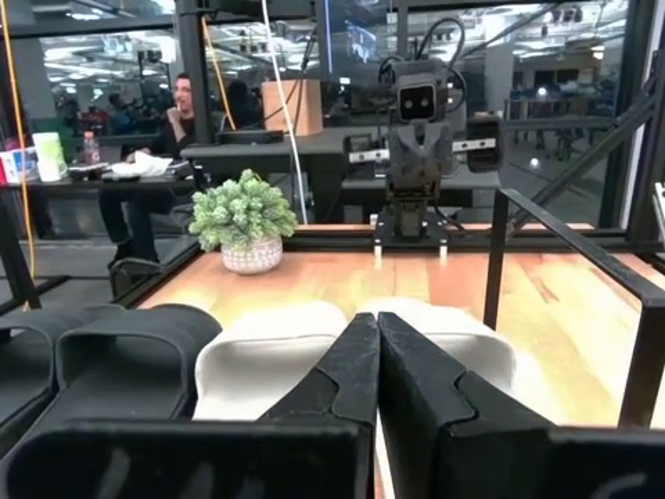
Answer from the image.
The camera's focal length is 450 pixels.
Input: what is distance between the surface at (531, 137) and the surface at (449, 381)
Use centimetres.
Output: 387.5
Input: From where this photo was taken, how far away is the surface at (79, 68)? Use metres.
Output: 3.442
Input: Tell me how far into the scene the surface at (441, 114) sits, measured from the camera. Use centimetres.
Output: 54.0
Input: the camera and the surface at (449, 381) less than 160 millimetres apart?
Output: Yes
